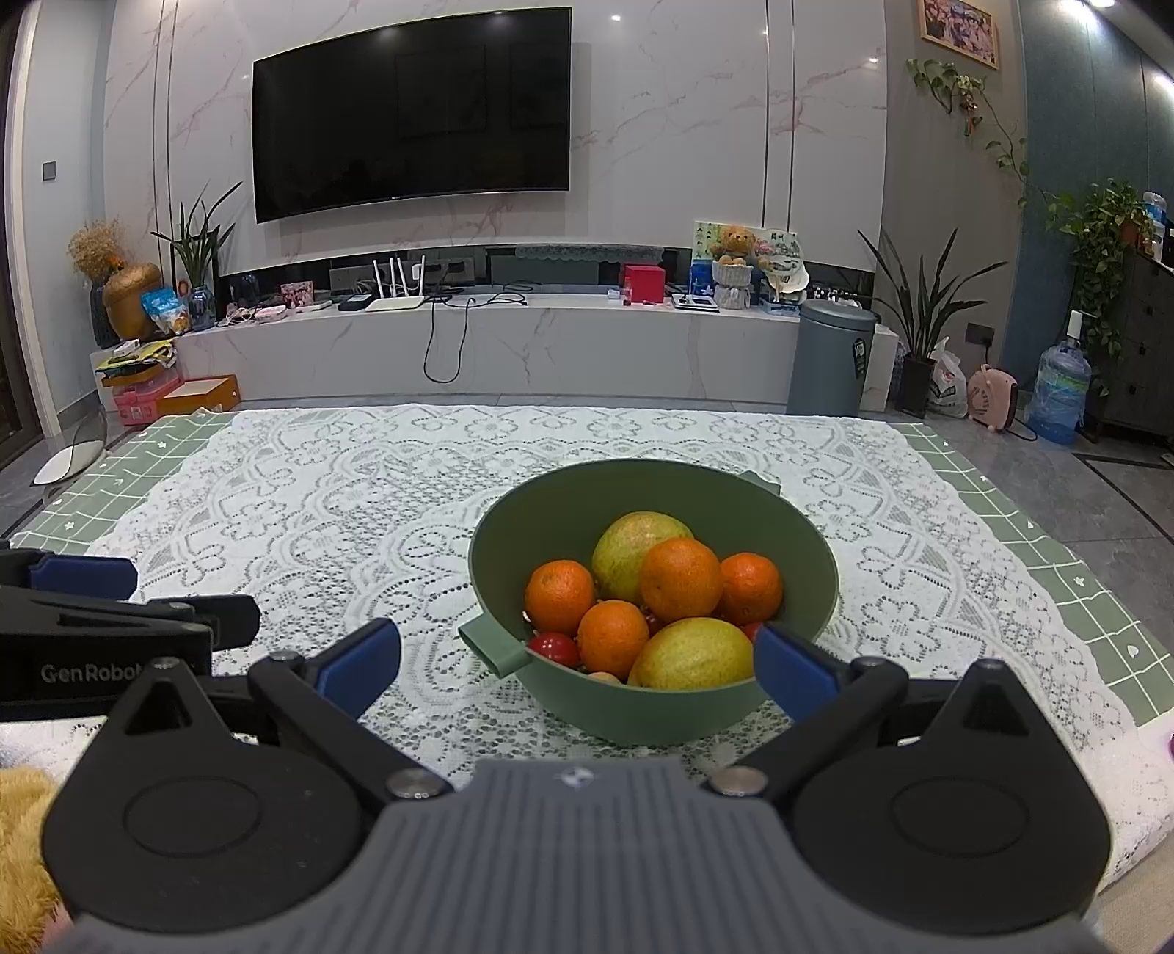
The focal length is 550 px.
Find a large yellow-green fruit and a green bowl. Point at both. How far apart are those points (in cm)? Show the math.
Large yellow-green fruit: at (617, 558), depth ≈ 33.3 cm
Green bowl: at (552, 518), depth ≈ 35.5 cm
Difference in the image plane ≈ 4.7 cm
Depth difference = 35.5 - 33.3 = 2.2 cm
Total distance = √(difference in the image plane² + depth difference²) = √(4.7² + 2.2²) = 5.2 cm
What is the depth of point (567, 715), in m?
0.249
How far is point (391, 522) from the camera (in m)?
0.455
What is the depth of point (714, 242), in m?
1.807
